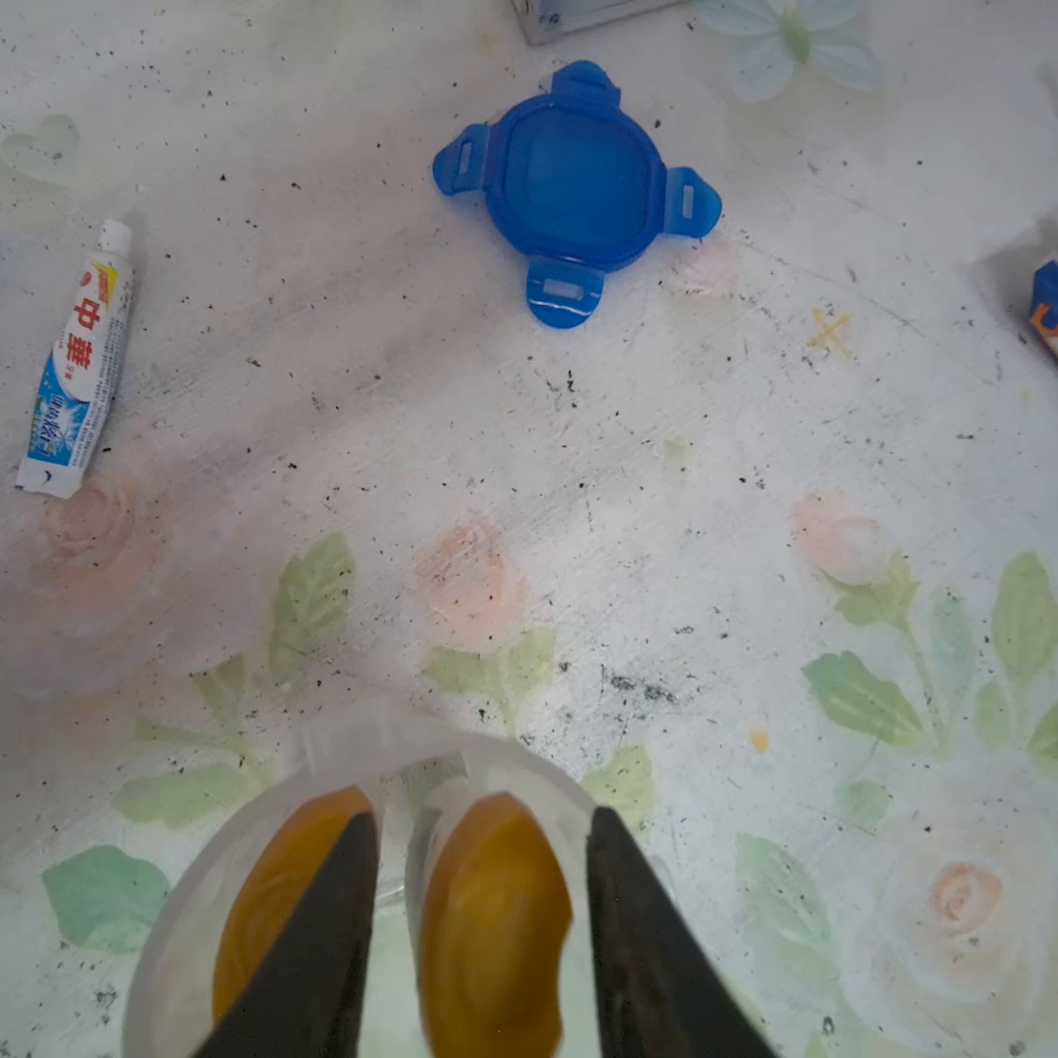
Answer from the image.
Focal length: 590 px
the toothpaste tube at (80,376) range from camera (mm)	232
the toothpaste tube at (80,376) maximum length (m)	0.105
